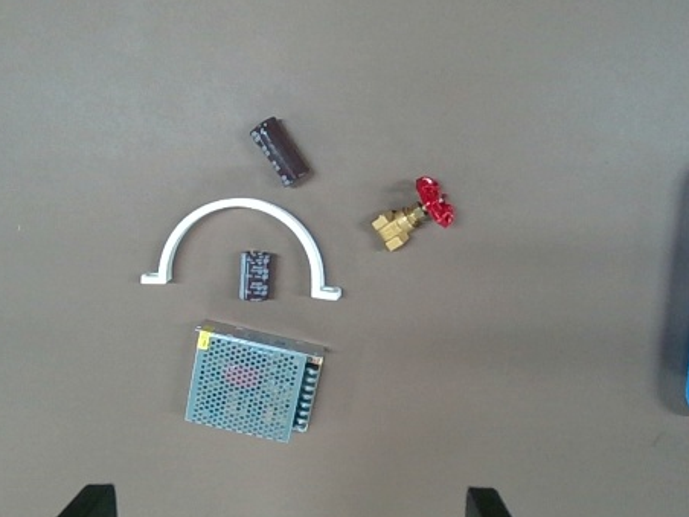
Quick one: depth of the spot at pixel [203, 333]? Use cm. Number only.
57.5
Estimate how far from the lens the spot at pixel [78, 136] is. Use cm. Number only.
58.5
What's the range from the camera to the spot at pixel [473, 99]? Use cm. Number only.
57.2
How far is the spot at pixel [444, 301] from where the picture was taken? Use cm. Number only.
60.3
